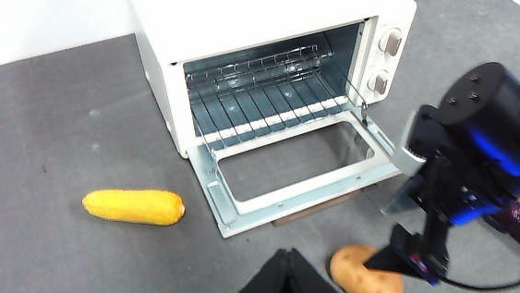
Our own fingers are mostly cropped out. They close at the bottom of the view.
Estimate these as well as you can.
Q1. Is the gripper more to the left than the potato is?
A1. yes

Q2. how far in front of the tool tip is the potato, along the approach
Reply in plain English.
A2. That'd be 33.1 centimetres.

